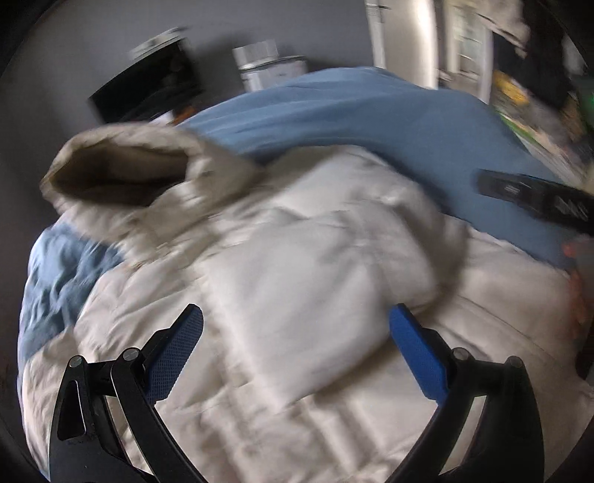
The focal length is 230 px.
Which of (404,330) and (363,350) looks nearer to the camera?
(404,330)

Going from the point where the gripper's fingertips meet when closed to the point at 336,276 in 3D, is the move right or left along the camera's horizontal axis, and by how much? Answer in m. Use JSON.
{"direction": "right", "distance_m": 0.030}

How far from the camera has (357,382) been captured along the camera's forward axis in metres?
0.151

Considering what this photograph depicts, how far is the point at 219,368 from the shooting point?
0.192 metres

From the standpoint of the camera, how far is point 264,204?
0.301 m

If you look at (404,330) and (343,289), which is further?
(343,289)

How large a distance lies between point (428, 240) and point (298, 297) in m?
0.138

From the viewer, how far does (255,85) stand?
123.1 centimetres

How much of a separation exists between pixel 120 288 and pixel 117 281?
20mm

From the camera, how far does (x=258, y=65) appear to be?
1.135 metres

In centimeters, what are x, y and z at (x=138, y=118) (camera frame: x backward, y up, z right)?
(-103.9, 79.3, -101.4)

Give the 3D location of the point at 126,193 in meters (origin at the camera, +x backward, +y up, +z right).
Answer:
(-0.274, 0.075, -0.262)

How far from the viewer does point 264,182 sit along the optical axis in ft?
1.056

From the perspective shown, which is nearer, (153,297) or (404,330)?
(404,330)

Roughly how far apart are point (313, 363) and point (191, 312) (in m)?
0.098

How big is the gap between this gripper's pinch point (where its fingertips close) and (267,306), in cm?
4.9

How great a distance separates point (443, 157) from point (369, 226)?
0.255 metres

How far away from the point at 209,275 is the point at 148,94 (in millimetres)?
1484

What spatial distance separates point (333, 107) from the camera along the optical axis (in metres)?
0.414

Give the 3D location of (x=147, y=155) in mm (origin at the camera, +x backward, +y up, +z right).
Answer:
(-252, 121, -207)

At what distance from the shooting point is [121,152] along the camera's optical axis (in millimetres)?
234

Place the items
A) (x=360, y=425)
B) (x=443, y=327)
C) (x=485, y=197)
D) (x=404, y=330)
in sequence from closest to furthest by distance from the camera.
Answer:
(x=404, y=330) → (x=360, y=425) → (x=443, y=327) → (x=485, y=197)

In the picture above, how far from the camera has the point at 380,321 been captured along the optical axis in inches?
6.07

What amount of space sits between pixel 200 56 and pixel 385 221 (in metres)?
1.639

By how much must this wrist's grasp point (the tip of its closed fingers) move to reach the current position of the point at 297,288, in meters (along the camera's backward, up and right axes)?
(-0.042, -0.001, 0.001)

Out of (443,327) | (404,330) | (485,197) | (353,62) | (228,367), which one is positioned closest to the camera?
(404,330)

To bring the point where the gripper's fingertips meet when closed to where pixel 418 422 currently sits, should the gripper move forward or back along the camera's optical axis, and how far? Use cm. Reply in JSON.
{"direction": "back", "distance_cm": 2.1}
